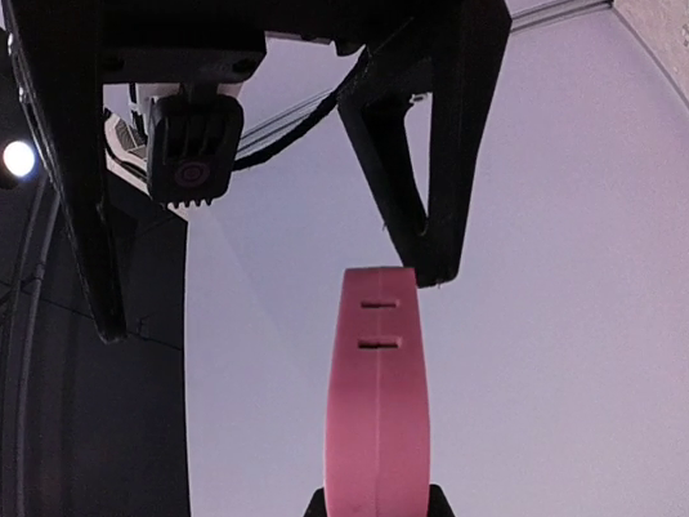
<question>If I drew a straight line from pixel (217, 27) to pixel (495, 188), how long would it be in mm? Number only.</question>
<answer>589</answer>
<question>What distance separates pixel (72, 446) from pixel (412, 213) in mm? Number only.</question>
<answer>2577</answer>
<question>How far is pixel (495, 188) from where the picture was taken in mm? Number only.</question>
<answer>632</answer>
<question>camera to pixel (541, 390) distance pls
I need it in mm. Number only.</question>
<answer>500</answer>
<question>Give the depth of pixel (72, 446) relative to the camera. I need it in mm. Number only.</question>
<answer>1989</answer>
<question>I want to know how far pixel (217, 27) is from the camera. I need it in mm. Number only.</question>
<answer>101</answer>
